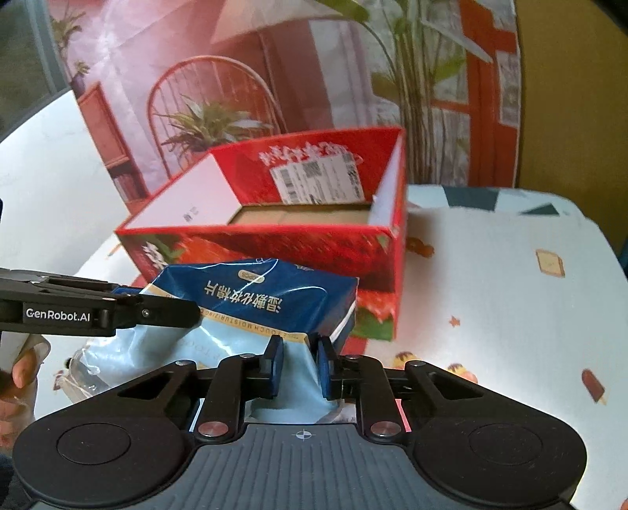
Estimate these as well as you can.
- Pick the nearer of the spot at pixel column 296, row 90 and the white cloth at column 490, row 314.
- Comparing the spot at pixel column 296, row 90 and the white cloth at column 490, row 314, the smaller distance from the camera belongs to the white cloth at column 490, row 314.
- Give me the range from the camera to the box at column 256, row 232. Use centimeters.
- Along the camera's viewing axis, the box at column 256, row 232 is 22.0 cm out.
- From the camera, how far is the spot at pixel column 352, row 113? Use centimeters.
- From the lens, the spot at pixel column 352, row 113 is about 53.8 cm away.
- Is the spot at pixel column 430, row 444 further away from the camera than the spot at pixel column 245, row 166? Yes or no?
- no
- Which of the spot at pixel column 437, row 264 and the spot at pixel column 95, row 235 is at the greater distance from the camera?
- Between the spot at pixel column 95, row 235 and the spot at pixel column 437, row 264, the one that lies farther from the camera is the spot at pixel column 95, row 235.
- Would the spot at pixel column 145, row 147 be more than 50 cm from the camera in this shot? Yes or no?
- yes
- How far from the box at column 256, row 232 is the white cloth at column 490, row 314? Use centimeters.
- The estimated distance from the box at column 256, row 232 to the white cloth at column 490, row 314 is 24.5 cm.
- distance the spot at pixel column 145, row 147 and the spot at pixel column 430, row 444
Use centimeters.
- The direct distance between the spot at pixel column 145, row 147 and the spot at pixel column 430, row 444 works out to 97.9 cm.
